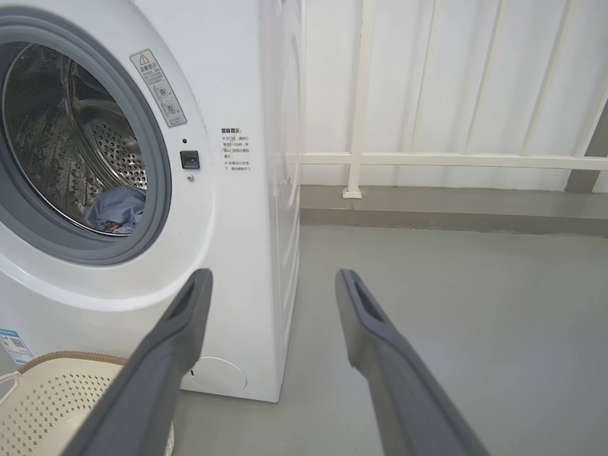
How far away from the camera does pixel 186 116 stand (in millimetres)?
320

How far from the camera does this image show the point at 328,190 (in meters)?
1.238

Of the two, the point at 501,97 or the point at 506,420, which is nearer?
the point at 506,420

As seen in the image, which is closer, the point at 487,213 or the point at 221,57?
the point at 221,57

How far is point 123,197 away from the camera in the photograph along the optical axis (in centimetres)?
56.0

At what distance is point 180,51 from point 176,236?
0.222 meters

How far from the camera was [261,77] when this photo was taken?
0.285 m

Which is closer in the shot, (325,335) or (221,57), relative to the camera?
(221,57)

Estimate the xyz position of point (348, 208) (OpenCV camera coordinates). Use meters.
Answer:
(0.154, -0.068, 1.117)

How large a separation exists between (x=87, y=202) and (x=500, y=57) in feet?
3.982

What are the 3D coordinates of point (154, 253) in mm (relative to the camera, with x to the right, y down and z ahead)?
(-209, 36, 414)

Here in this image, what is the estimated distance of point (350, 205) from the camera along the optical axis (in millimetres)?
1135

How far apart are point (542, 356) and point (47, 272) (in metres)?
0.929

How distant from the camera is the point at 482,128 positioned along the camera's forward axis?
3.612 ft

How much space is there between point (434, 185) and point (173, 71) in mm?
1153

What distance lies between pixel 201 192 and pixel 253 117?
0.117 meters

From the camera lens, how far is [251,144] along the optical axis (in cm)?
31.4

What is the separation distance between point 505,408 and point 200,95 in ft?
2.232

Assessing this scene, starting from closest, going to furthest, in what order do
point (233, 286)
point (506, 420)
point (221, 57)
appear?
point (221, 57), point (233, 286), point (506, 420)

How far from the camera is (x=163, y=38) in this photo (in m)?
0.269

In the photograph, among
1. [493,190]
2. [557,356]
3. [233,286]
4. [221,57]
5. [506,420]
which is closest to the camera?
[221,57]

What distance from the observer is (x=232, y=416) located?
52.6 centimetres

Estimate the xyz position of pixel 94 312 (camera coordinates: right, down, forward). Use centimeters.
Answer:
(-33.2, 13.6, 45.5)
